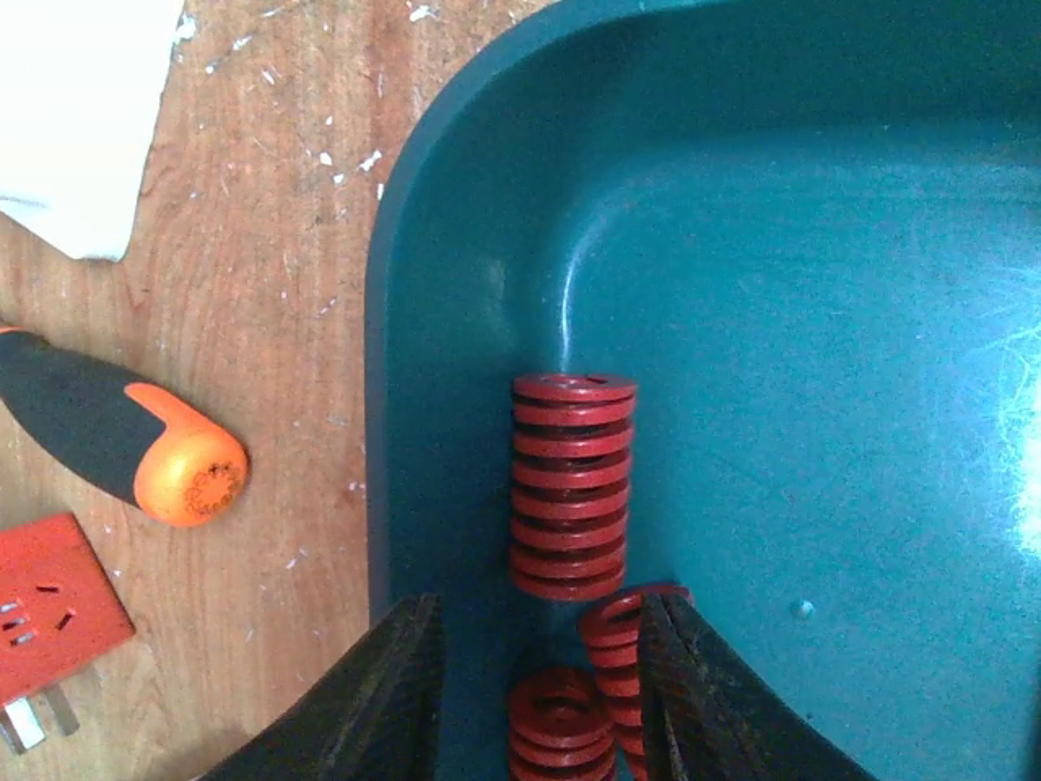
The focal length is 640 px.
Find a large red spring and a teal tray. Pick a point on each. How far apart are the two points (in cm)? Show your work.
Large red spring: at (573, 422), depth ≈ 14.3 cm
Teal tray: at (760, 210), depth ≈ 14.7 cm
Difference in the image plane ≈ 6.6 cm
Depth difference = 14.7 - 14.3 = 0.4 cm
Distance = √(difference in the image plane² + depth difference²) = √(6.6² + 0.4²) = 6.6 cm
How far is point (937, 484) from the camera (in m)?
0.143
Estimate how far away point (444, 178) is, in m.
0.113
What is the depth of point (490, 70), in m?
0.101
